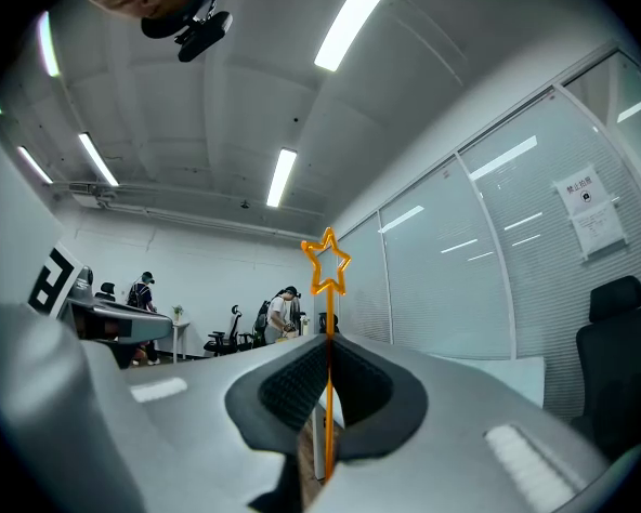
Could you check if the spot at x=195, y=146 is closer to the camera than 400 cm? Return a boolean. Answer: true
